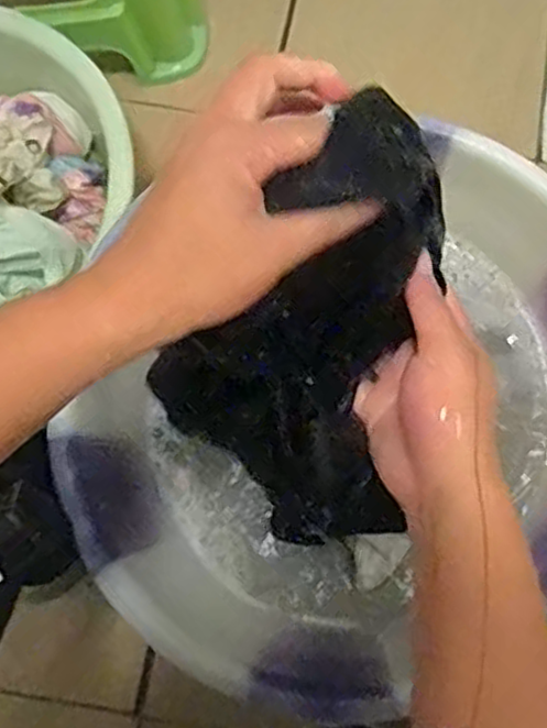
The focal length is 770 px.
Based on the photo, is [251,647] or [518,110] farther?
[518,110]

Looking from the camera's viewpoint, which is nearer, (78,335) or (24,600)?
(78,335)

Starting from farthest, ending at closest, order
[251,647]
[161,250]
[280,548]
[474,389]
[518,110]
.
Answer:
[518,110]
[280,548]
[251,647]
[474,389]
[161,250]

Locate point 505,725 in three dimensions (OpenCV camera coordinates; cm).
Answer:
(7.7, 11.8, 25.9)

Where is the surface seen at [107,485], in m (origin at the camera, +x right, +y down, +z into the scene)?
(-0.131, 0.095, 0.647)

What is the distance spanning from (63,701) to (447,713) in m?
0.550

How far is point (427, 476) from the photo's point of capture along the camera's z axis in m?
0.310

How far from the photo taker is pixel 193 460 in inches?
28.32

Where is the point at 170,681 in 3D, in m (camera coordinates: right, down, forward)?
(-0.088, 0.278, 0.728)

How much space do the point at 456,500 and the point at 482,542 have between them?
0.018 m

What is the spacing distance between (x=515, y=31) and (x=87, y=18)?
46.0 cm

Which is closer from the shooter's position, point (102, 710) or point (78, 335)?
point (78, 335)

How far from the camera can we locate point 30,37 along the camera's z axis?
0.742 m

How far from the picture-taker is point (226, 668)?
602mm

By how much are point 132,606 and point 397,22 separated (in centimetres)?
64.1

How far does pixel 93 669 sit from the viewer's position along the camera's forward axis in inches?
29.01

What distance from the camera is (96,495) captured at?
0.634 m

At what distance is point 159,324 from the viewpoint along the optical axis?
285 mm

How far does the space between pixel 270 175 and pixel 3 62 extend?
0.591m

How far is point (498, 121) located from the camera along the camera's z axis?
31.41 inches

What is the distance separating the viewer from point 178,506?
71.0cm

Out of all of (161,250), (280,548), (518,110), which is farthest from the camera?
(518,110)

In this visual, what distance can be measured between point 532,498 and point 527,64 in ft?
1.543
